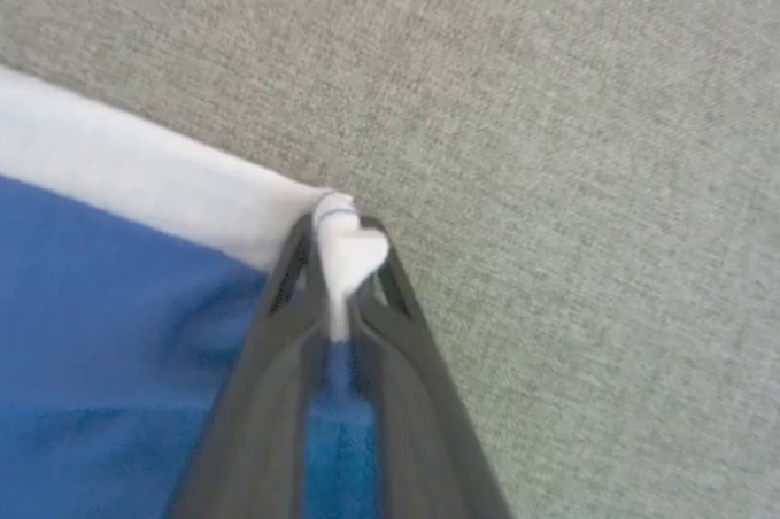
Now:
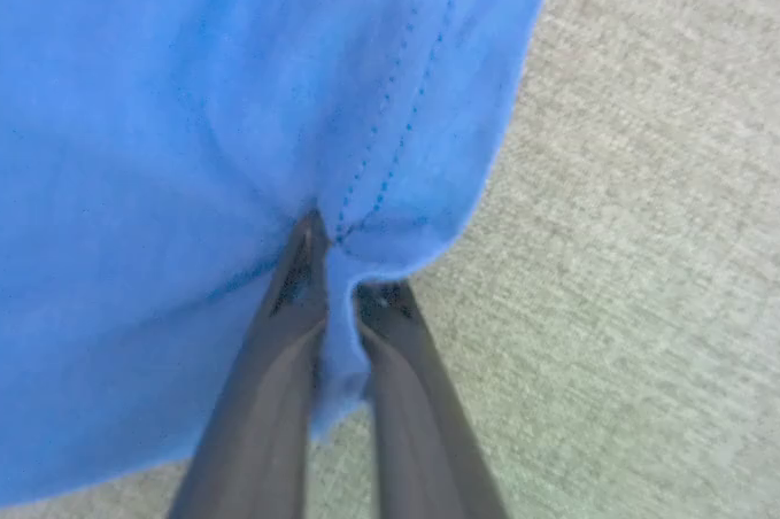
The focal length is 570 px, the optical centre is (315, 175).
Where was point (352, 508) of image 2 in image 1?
out of view
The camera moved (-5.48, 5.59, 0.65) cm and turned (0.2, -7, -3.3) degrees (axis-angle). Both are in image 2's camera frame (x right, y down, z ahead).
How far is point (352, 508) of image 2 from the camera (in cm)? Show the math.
Match in image 1: out of view, so can't triangulate
Estimated depth ≈ 9.7 cm
